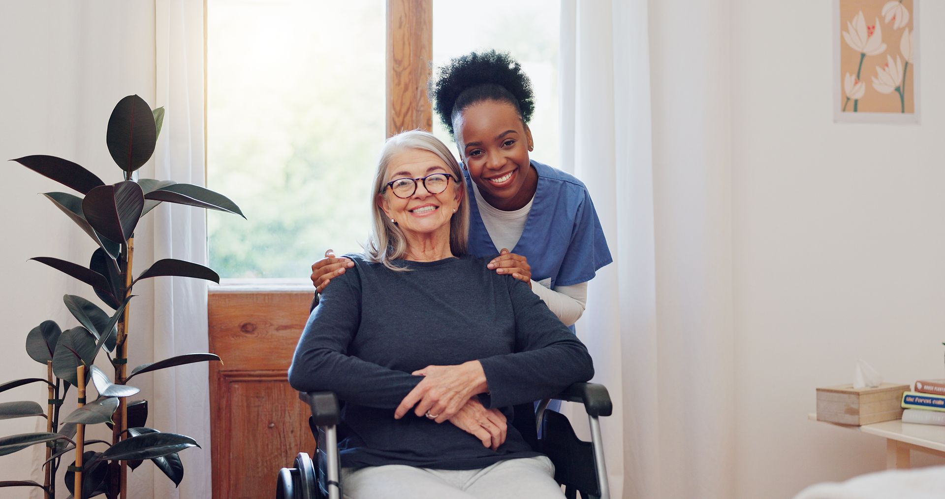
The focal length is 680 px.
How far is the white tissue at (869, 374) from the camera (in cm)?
209.6
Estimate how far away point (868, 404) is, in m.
2.023
